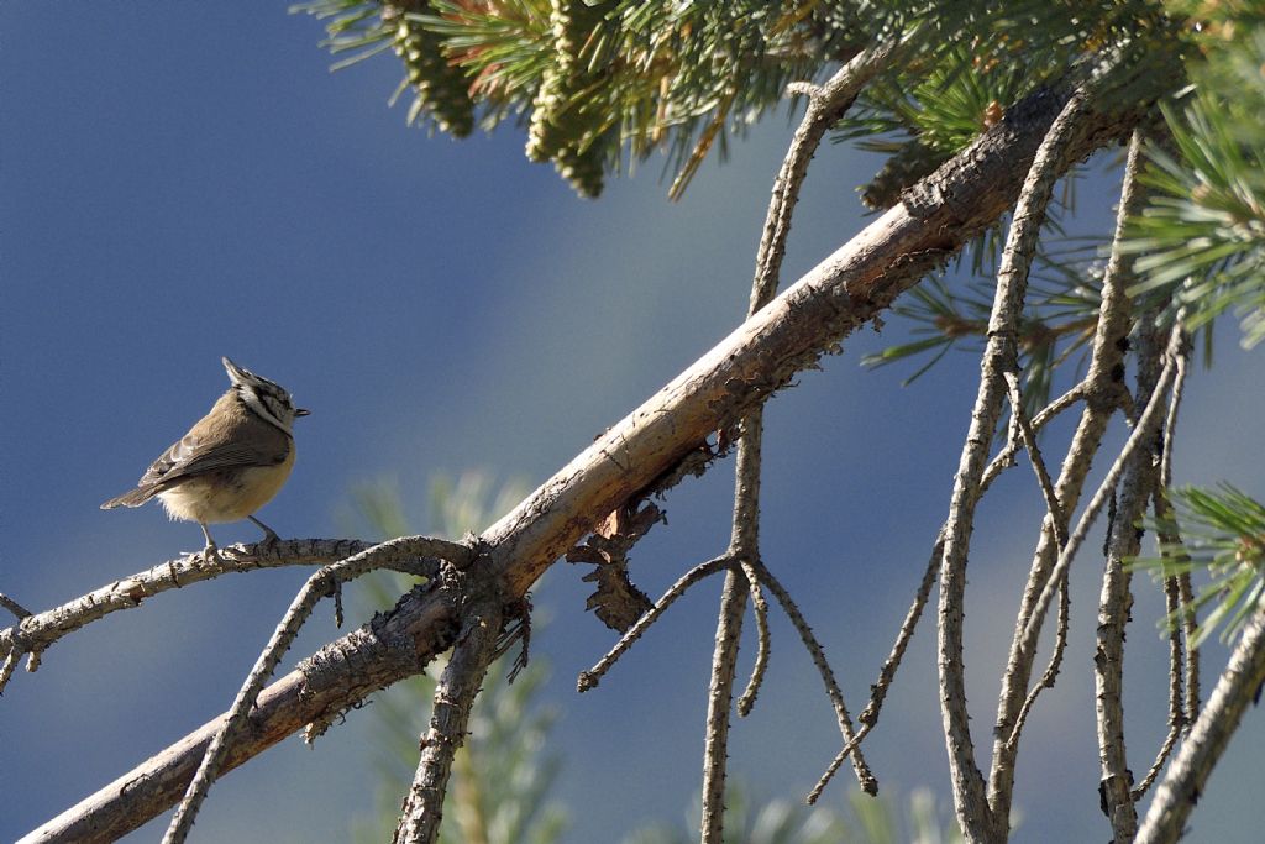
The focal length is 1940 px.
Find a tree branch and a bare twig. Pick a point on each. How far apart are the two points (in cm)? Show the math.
Tree branch: pixel (1069, 492), depth ≈ 91.8 cm
Bare twig: pixel (752, 430), depth ≈ 97.2 cm
Difference in the image plane ≈ 14.9 cm
Depth difference = 97.2 - 91.8 = 5.4 cm
Distance = √(difference in the image plane² + depth difference²) = √(14.9² + 5.4²) = 15.8 cm
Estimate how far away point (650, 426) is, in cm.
94.9
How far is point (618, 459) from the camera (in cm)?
94.6
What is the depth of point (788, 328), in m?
0.94
